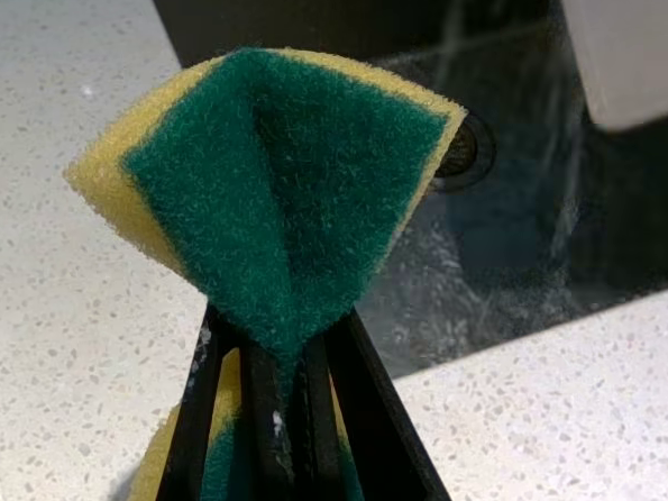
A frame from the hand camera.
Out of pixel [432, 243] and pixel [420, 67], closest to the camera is pixel [432, 243].
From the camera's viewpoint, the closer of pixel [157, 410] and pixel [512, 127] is pixel [157, 410].
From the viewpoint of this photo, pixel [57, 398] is 13 inches away.
